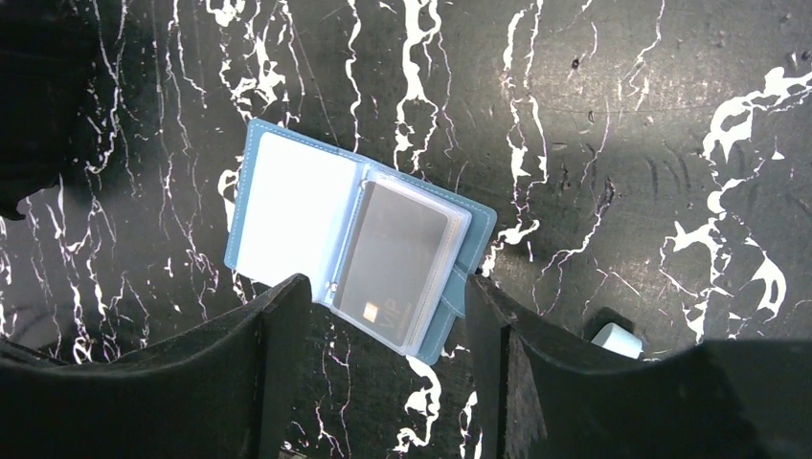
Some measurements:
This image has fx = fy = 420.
[INFO] claw tip to the dark card at <395, 241> distance: 85 mm
